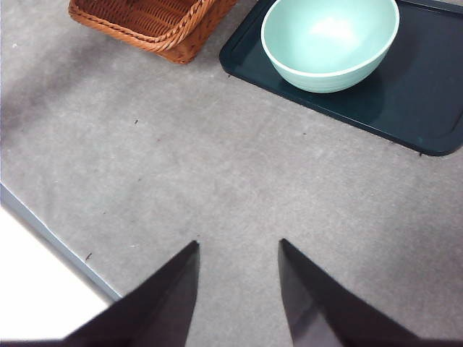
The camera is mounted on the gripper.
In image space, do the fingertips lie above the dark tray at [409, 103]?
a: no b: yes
a
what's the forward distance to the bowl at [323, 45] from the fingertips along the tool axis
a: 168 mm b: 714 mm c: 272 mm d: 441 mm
c
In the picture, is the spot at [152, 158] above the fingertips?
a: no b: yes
b
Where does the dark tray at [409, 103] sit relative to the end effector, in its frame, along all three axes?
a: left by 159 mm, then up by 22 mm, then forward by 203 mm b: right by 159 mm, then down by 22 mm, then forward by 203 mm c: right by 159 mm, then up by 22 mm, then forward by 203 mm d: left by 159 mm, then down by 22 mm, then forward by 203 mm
c
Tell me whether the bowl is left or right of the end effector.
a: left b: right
b
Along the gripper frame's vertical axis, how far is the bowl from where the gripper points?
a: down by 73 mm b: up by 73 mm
b
